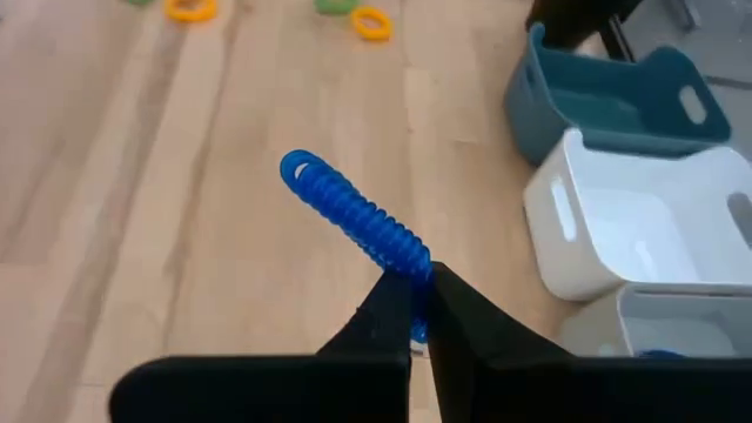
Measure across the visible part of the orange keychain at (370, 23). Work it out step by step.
Real span: about 4.6 cm
Endpoints: (353, 23), (390, 23)
Span in the image = 390 - 353 = 37 px
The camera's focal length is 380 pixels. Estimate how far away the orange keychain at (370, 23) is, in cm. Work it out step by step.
Depth = focal length * real span / span in the image = 380 * 4.6 / 37 = 47.2 cm
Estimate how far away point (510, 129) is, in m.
0.420
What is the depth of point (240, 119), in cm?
35.8
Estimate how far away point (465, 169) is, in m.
0.382
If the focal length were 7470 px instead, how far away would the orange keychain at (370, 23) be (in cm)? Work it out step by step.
Depth = focal length * real span / span in the image = 7470 * 4.6 / 37 = 928.7 cm
